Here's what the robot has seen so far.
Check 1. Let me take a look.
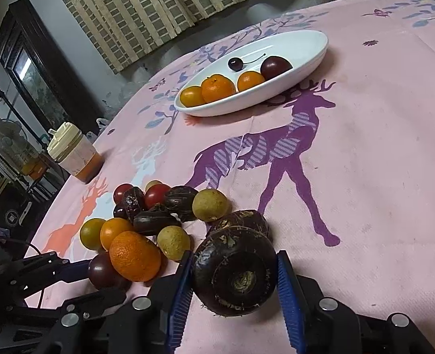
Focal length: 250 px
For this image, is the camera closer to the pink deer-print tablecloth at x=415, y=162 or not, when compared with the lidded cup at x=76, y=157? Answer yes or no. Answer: Yes
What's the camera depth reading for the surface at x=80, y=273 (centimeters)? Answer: 19.7 centimetres
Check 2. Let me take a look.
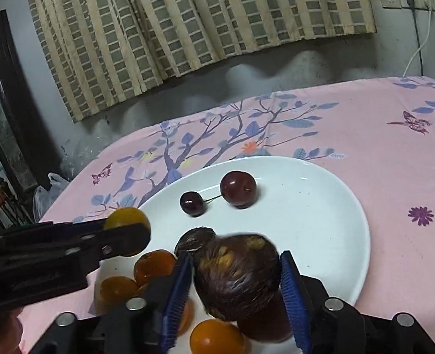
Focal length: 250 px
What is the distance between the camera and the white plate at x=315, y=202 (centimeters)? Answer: 22.0 centimetres
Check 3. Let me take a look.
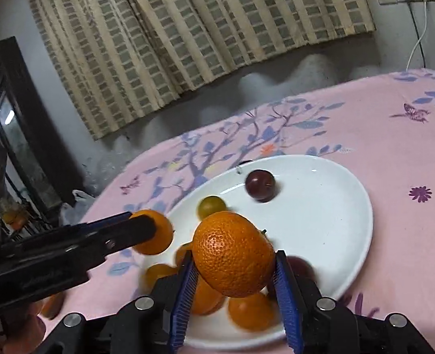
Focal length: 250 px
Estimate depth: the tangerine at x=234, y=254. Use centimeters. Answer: 10.2 centimetres
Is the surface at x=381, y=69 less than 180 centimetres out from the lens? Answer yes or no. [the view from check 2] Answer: Yes
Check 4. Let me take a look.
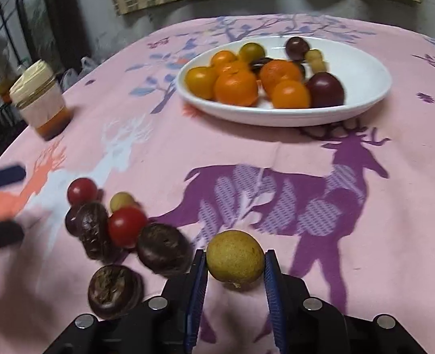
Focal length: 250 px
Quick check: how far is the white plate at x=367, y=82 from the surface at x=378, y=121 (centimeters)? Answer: 6.7 centimetres
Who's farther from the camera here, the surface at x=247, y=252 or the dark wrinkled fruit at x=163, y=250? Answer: The dark wrinkled fruit at x=163, y=250
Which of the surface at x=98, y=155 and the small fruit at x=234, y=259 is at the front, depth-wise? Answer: The small fruit at x=234, y=259
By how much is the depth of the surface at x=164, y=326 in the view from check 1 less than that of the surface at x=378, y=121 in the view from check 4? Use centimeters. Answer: 13.8 centimetres
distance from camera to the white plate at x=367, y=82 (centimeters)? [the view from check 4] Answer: 23.6 centimetres
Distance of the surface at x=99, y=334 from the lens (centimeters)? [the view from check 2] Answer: 6.0 centimetres
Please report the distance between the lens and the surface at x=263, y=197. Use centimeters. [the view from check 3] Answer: 29.7 centimetres
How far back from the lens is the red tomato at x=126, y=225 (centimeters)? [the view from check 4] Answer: 15.1 centimetres
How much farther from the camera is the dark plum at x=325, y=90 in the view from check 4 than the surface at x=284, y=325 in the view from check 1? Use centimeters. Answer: 8.2 centimetres
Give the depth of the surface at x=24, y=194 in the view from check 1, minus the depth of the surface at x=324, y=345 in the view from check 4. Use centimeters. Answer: 290.7 centimetres
